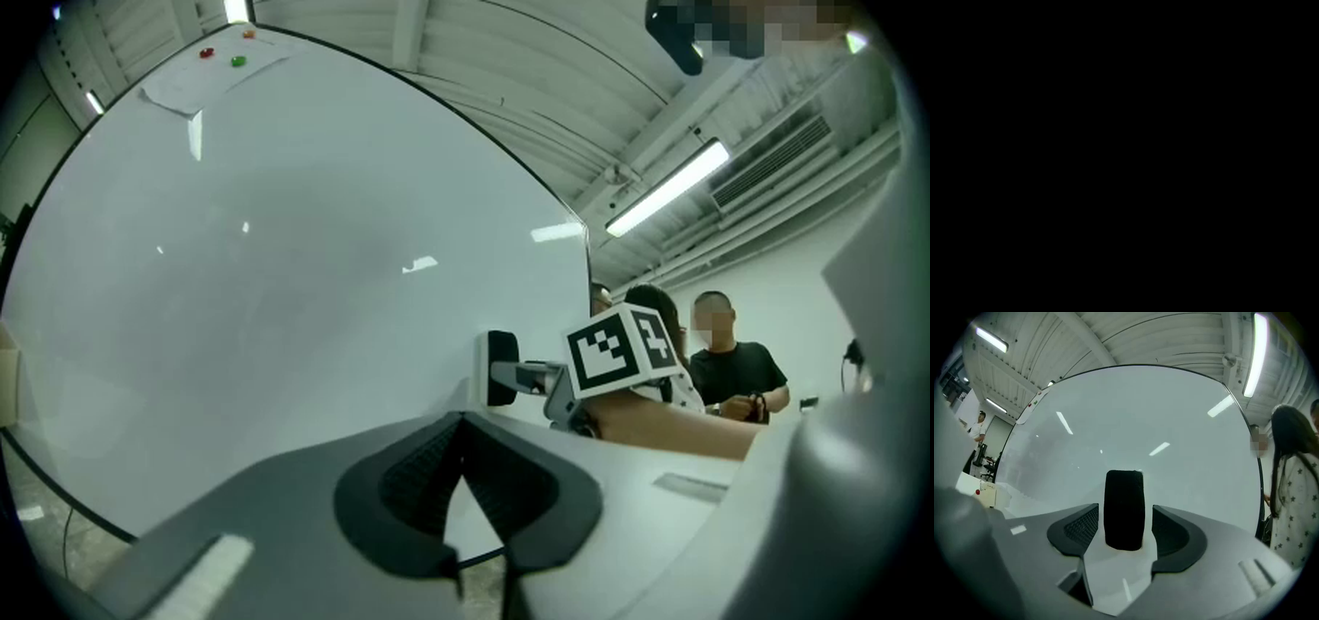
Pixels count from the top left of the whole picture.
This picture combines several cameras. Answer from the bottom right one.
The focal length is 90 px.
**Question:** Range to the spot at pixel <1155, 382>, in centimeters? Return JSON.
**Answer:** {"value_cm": 20.4}

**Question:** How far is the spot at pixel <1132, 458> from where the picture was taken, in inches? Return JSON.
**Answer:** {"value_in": 6.0}

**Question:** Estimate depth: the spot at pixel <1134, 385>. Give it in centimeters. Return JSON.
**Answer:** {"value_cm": 20.8}

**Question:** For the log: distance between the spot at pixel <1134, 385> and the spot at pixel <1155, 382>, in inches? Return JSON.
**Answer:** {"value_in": 2.6}

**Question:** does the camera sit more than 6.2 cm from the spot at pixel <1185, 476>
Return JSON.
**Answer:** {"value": true}

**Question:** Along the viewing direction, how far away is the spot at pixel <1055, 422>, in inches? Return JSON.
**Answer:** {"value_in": 8.2}

